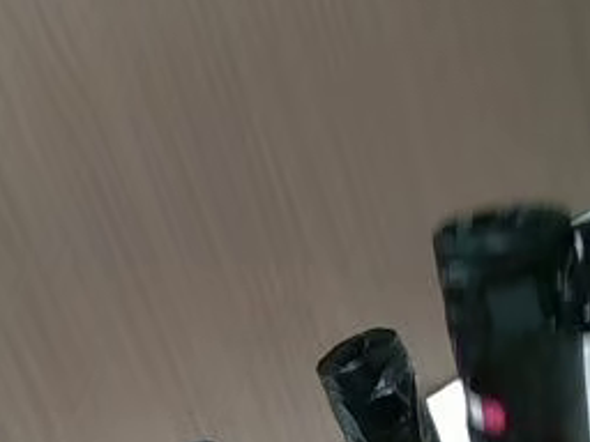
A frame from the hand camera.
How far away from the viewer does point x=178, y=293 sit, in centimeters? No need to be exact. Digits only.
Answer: 59
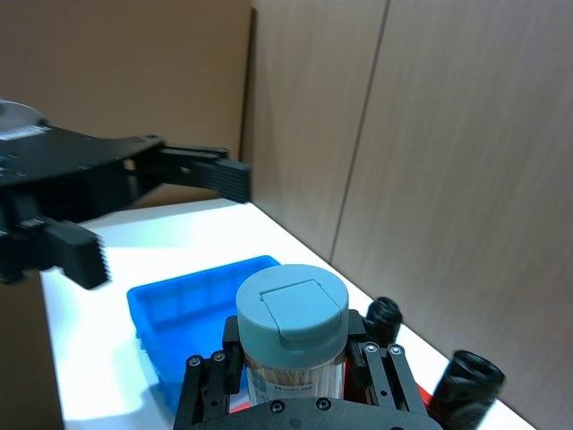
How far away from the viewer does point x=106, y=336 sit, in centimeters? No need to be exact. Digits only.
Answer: 49
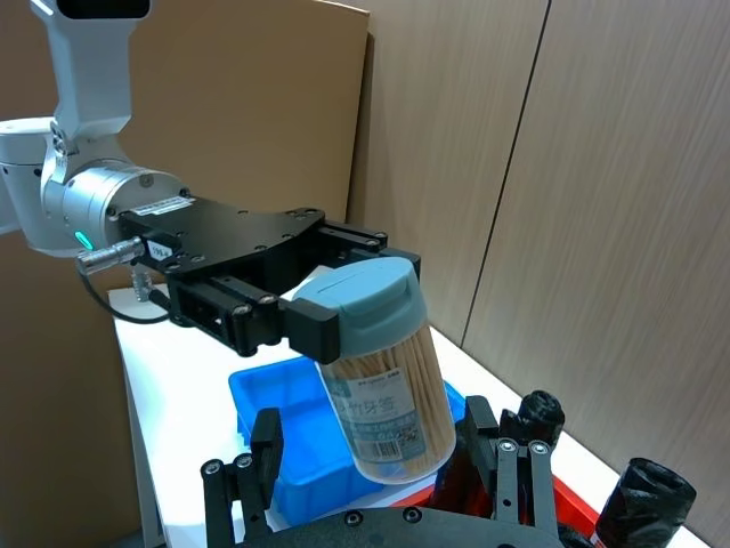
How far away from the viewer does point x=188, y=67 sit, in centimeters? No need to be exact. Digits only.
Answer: 72
